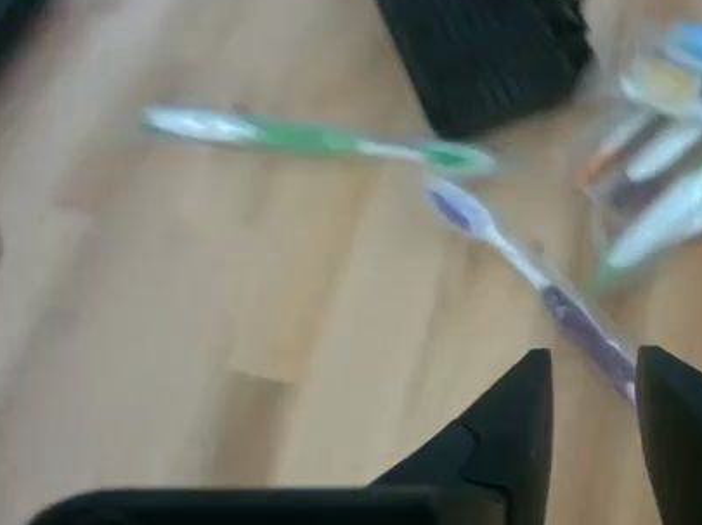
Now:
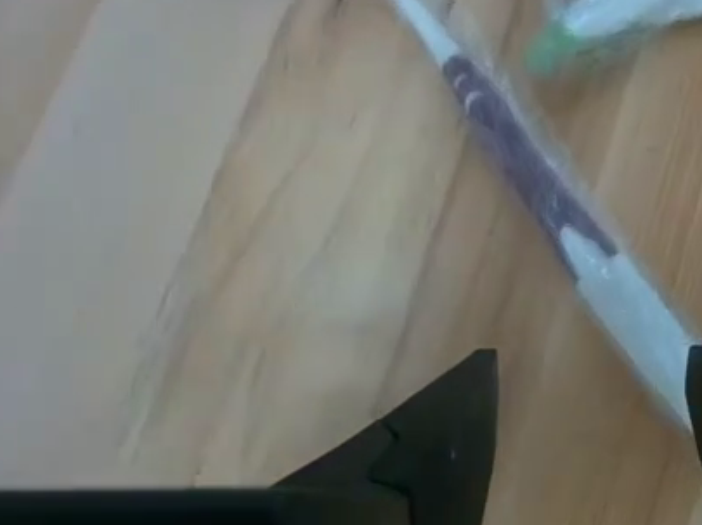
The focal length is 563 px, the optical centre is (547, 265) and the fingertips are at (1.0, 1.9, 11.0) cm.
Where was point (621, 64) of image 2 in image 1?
[647, 275]
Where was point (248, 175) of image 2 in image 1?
[431, 376]
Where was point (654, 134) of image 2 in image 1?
[676, 315]
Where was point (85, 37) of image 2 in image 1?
[331, 302]
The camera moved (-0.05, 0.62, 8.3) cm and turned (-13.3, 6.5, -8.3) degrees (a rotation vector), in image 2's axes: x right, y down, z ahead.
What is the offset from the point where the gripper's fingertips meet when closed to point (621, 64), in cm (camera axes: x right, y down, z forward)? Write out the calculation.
In image 1: (647, 275)
Lens distortion: small
With the camera's turn undone = (647, 275) rotated by (13.3, -6.5, 8.3) degrees = (590, 154)
Shift in y = 154 - 64 = 90 px
Pixels from centre = 154 - 265 = -111 px
Depth = (focal length * move down - pixels from centre * move ahead) / shift = (563 * 0.62 - (-111) * 8.3) / 90 = (349.06 - (-921.3)) / 90 = 1270.36 / 90 = 14.1 cm
Right of the camera = (x - centre x) * depth / focal length = (621 - 547) * 14.1 / 563 = 1.9 cm
Down from the camera = (y - centre y) * depth / focal length = (64 - 265) * 14.1 / 563 = -5.0 cm
From the fingertips = (right, down, depth) - fingertips = (1.9, -5.0, 14.1) - (1.0, 1.9, 11.0) = (0.9, -6.9, 3.1) cm
Between the fingers? no
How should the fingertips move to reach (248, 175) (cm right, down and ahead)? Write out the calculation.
In image 1: (431, 376)
Lens distortion: small
With the camera's turn undone = (431, 376) rotated by (13.3, -6.5, 8.3) degrees = (359, 223)
Shift in x = 359 - 248 = 111 px
Pixels from centre = 359 - 547 = -188 px
Depth = (focal length * move right - pixels from centre * move ahead) / shift = (563 * (-0.05) - (-188) * 8.3) / 111 = (-28.15 - (-1560.4)) / 111 = 1532.25 / 111 = 13.8 cm
Right of the camera = (x - centre x) * depth / focal length = (248 - 547) * 13.8 / 563 = -7.3 cm
Down from the camera = (y - centre y) * depth / focal length = (175 - 265) * 13.8 / 563 = -2.2 cm
From the fingertips = (right, down, depth) - fingertips = (-7.3, -2.2, 13.8) - (1.0, 1.9, 11.0) = (-8.3, -4.1, 2.8) cm
Between the fingers? no
